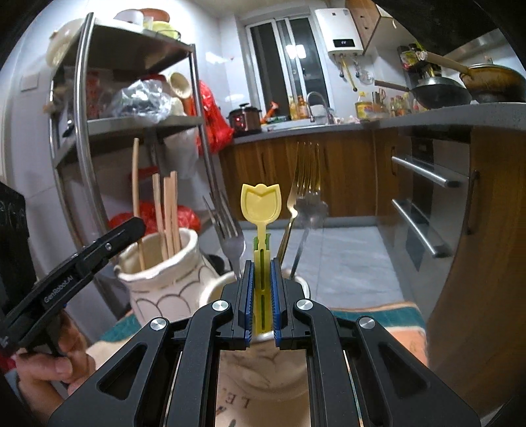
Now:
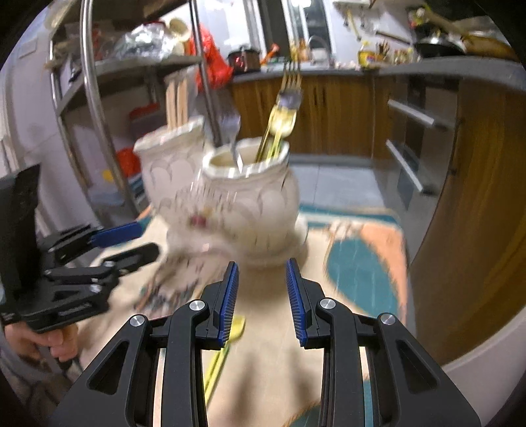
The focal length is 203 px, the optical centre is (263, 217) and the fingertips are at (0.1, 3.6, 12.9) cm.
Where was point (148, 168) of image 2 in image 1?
[134, 299]
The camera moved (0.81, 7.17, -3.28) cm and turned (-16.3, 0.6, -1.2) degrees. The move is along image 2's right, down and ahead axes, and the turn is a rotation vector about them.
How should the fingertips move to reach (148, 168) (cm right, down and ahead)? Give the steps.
In image 1: (134, 299)
Lens distortion: too large to triangulate
Estimated depth: about 17.2 cm
Right of the camera: about -11.3 cm
Down from the camera: about -4.8 cm
Offset = (right, down, depth) - fingertips = (-11.3, -4.8, 17.2) - (0.1, 3.6, 12.9) = (-11.4, -8.4, 4.3) cm
Would the fingertips close on that exact spot? no
